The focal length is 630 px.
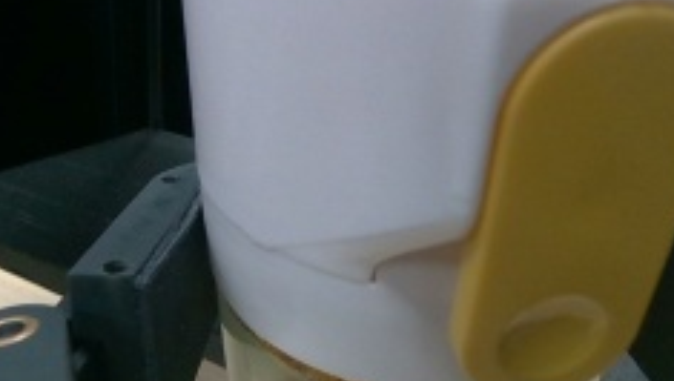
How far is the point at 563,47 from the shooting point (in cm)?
4.8

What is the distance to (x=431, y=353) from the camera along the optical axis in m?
0.07

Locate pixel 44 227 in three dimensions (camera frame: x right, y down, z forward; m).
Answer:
(-0.137, 0.017, 0.297)

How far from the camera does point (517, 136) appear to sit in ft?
0.17

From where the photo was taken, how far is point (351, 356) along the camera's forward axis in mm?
70

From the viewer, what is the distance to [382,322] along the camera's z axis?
6.7cm

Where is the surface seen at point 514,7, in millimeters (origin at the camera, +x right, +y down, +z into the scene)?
(13, -14, 46)

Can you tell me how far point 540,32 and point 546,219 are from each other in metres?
0.02

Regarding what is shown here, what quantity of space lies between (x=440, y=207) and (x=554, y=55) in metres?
0.02

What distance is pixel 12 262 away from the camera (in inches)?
10.90

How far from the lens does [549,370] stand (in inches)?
2.64

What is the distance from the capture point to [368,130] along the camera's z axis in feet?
0.18

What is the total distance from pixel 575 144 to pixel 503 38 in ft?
0.04

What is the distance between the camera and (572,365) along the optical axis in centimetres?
6.7

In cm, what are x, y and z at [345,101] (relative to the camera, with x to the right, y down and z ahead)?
(0.1, -0.8, 5.5)
